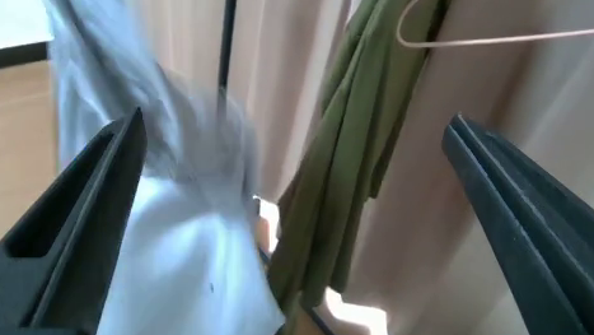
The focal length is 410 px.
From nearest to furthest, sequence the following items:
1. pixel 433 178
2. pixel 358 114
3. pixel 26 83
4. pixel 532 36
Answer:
pixel 358 114, pixel 532 36, pixel 433 178, pixel 26 83

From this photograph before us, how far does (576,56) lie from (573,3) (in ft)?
0.23

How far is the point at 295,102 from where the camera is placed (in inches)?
37.05

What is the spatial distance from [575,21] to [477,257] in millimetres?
445

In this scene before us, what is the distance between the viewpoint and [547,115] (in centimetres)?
61.6

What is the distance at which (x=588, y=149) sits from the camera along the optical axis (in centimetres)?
59.9

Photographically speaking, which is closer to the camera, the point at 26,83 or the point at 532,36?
the point at 532,36

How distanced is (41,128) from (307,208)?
1366mm

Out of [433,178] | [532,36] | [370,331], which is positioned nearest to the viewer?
[532,36]

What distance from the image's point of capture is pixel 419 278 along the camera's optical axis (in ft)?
3.06

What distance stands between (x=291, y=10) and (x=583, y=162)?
0.56 meters

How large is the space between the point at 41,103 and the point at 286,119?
1.12m

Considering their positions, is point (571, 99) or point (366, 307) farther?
point (366, 307)

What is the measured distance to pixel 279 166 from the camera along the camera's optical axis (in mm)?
1091

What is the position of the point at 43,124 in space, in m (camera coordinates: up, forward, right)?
(0.159, 1.466, -0.940)

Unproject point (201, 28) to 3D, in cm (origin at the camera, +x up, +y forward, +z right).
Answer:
(36.4, 106.2, -25.2)

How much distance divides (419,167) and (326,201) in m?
0.40

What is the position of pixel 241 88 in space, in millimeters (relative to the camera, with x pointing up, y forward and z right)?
(203, 1055, -145)

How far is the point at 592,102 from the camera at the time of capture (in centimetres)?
57.1

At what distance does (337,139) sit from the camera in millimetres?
424

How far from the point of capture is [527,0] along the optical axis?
0.56 metres

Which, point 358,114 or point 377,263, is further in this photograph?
point 377,263

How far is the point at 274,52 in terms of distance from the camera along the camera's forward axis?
92.9 centimetres
